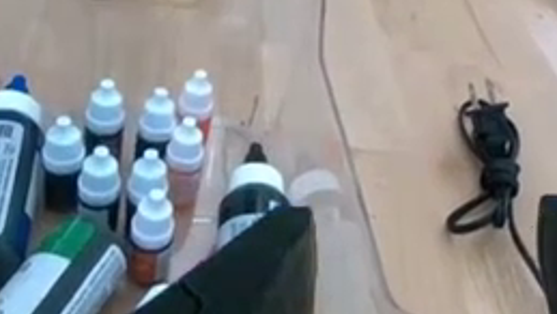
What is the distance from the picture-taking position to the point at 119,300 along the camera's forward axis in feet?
1.00

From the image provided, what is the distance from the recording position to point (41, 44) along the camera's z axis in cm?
42.0

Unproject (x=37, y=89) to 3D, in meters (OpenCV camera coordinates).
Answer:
(-0.128, -0.037, 0.391)

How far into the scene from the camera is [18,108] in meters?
0.33

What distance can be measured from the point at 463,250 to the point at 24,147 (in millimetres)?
221

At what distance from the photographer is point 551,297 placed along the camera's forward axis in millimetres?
98

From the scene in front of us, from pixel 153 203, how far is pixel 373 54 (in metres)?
0.23

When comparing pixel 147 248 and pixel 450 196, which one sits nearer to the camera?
pixel 147 248

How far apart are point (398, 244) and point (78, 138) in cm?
16.5

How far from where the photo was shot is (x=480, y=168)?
404 mm

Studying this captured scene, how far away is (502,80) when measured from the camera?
0.49 metres

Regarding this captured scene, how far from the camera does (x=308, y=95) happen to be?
0.44 meters

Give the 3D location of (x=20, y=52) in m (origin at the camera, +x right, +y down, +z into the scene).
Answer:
(-0.144, -0.060, 0.410)

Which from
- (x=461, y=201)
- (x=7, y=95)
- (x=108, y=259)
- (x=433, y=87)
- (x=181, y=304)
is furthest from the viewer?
(x=433, y=87)

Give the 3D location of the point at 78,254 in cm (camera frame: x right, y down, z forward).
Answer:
(-7.6, 3.7, 28.3)

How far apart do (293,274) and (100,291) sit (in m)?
0.21

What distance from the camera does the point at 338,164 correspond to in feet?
1.30

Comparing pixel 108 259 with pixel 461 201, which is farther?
pixel 461 201

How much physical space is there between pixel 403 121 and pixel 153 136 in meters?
0.17

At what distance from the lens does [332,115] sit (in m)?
0.43

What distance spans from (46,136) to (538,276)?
0.25 m

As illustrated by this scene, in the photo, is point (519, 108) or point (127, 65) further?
point (519, 108)

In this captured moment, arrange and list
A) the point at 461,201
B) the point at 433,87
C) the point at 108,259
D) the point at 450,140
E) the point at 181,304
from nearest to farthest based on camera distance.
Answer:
1. the point at 181,304
2. the point at 108,259
3. the point at 461,201
4. the point at 450,140
5. the point at 433,87
